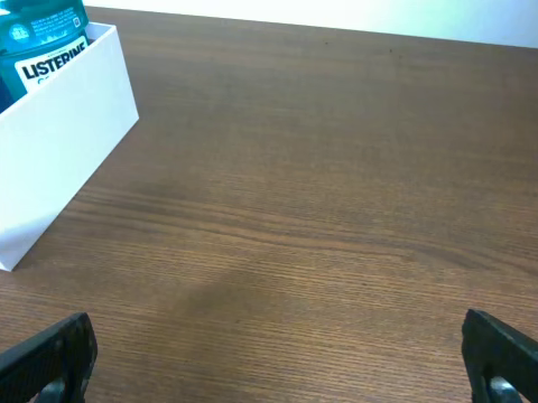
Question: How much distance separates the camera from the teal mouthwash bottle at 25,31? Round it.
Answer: About 0.24 metres.

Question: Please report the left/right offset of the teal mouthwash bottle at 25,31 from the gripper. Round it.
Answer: About 0.17 metres left.

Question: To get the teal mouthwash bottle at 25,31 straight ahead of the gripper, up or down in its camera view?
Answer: Up from the camera's view.

